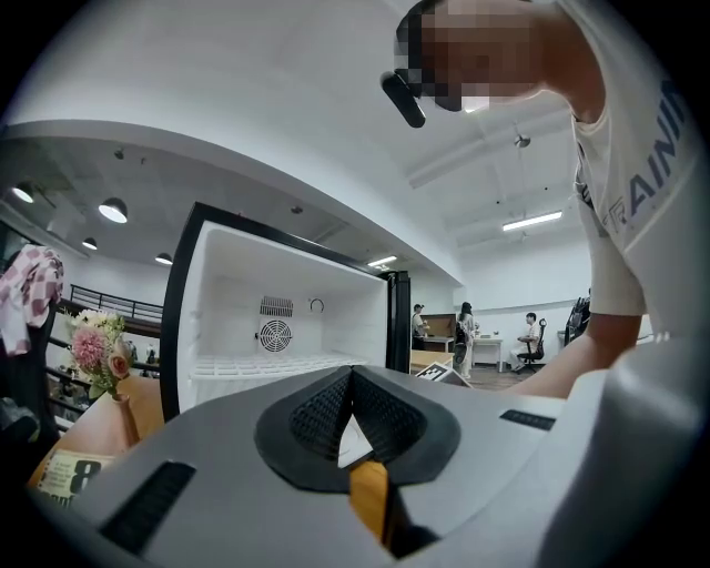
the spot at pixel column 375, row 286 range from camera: 0.41 m
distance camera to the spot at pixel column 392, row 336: 0.38 m
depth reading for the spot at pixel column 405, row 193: 2.42 m
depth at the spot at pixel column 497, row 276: 3.44 m
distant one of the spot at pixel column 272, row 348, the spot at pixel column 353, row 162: the spot at pixel column 353, row 162
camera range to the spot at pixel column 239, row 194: 2.20 m
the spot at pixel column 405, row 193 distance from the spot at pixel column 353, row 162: 1.10 m
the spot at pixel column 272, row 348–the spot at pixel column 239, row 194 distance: 2.91 m
